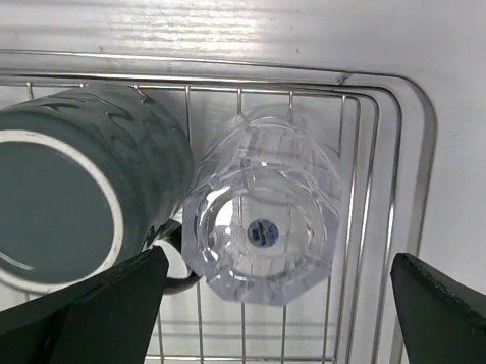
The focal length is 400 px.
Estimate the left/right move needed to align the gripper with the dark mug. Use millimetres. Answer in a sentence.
That's 83 millimeters to the left.

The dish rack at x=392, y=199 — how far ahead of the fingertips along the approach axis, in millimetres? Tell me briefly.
The dish rack: 106 millimeters.

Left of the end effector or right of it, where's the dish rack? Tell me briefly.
Right, I think.

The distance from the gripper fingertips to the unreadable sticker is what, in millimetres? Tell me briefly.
Roughly 19 millimeters.

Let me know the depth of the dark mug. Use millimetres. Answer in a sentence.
It's 155 millimeters away.

